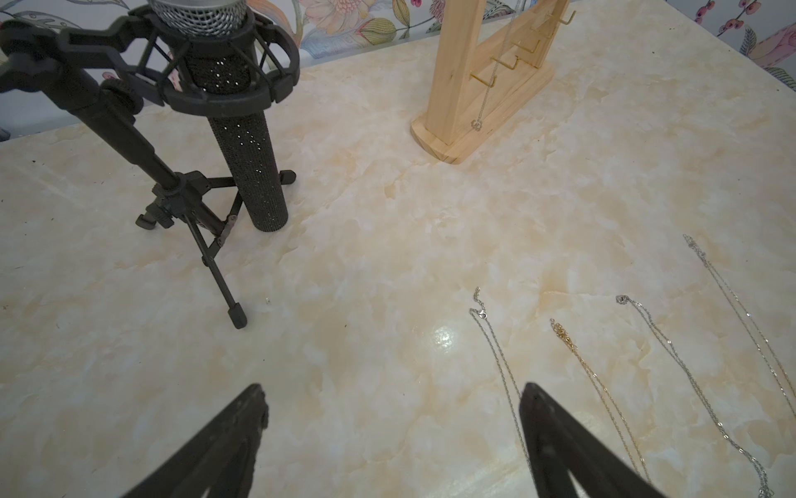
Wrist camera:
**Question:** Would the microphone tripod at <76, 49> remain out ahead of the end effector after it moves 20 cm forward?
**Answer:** Nope.

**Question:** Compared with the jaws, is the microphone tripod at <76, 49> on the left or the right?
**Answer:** Left.

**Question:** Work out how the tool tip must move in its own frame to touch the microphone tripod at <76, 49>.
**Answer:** Left: 16.0 cm; up: 10.6 cm; forward: 10.4 cm.

